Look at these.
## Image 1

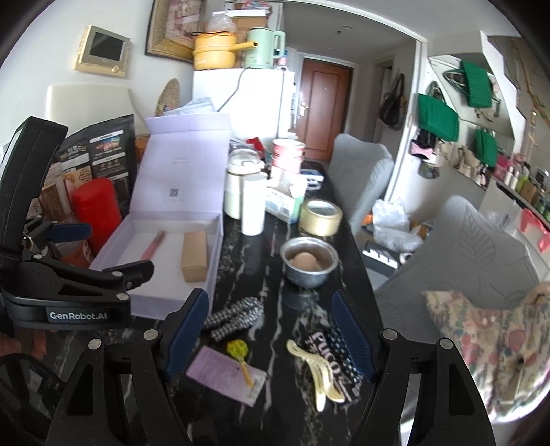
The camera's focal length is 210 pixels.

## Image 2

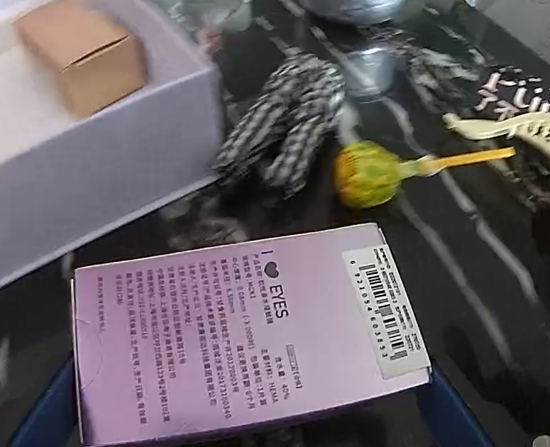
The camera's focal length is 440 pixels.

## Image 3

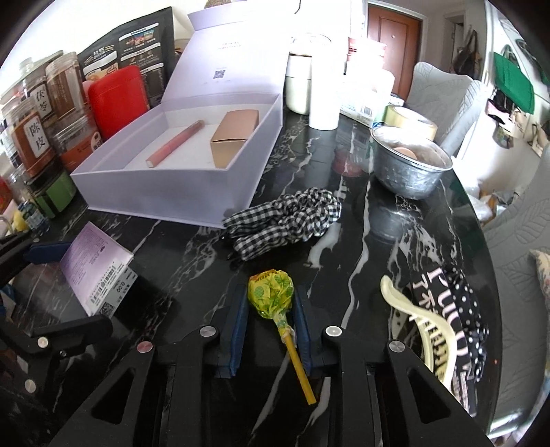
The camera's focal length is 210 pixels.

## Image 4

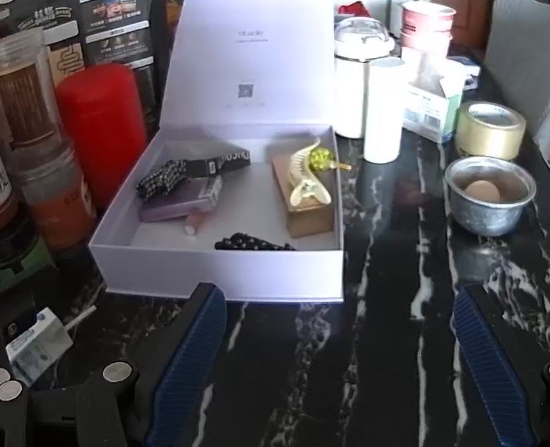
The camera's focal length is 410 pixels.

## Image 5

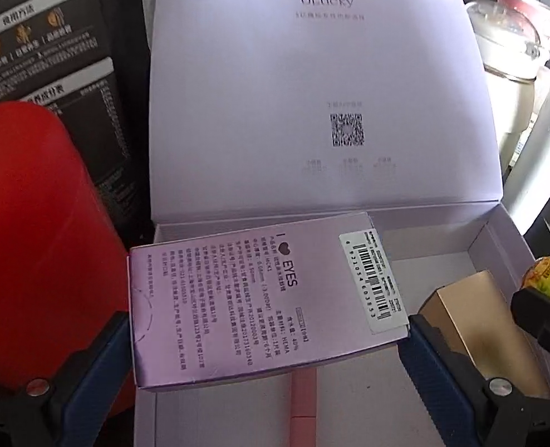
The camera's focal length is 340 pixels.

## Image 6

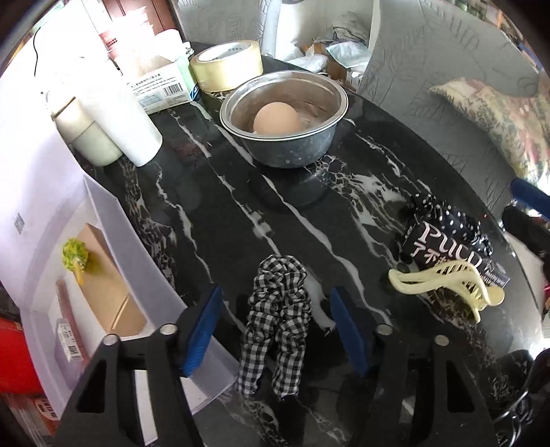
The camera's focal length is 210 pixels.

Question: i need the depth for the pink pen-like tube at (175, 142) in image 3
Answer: 26.5 centimetres, roughly.

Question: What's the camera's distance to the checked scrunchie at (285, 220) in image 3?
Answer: Maybe 14.8 centimetres.

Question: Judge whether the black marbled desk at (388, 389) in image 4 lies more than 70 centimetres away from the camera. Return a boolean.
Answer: false

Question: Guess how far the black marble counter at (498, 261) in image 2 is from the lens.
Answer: About 17.4 centimetres.

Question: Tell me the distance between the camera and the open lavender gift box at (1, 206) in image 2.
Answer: Roughly 13.8 centimetres from the viewpoint.

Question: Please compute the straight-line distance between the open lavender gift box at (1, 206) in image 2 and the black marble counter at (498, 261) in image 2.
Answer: They're about 20.3 centimetres apart.

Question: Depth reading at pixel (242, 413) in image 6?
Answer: It's 11.0 centimetres away.

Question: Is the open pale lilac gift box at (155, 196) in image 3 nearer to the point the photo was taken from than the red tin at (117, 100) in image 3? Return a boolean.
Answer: true

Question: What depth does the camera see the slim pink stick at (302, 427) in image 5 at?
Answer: I'd say 14.9 centimetres.

